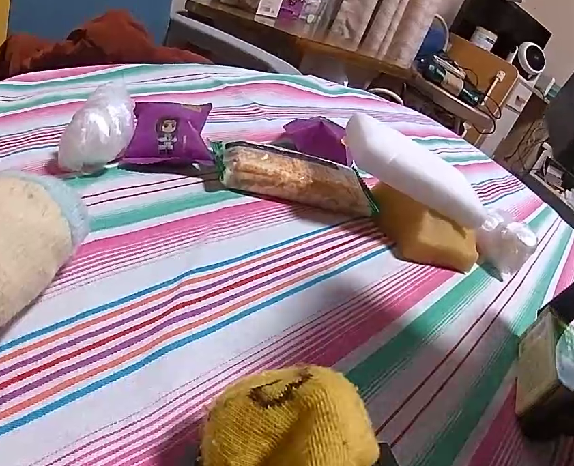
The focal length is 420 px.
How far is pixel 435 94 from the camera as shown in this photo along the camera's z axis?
162.5 cm

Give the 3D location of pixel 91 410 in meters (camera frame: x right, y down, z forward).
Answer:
(-0.061, 0.052, 0.111)

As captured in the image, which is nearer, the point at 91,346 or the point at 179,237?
the point at 91,346

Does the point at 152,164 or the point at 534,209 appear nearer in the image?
the point at 152,164

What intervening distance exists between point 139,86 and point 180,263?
0.825ft

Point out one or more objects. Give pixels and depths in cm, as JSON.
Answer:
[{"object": "cracker packet", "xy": [294, 177], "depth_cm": 25.9}, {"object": "purple snack packet", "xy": [168, 136], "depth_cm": 24.7}]

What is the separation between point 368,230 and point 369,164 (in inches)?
2.13

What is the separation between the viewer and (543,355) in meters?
0.18

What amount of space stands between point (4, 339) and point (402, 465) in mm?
151

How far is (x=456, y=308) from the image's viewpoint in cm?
23.2

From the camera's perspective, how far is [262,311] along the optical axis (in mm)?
176

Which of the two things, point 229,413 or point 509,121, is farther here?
point 509,121

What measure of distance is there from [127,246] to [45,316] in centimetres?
5.6

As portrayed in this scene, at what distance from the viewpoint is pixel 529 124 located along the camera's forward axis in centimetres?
231.1

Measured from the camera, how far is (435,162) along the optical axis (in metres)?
0.27

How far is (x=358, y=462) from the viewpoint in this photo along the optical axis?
0.08 metres

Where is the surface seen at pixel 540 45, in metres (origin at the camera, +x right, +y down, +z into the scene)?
(1.558, -1.315, 2.138)

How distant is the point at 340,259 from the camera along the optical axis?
230mm
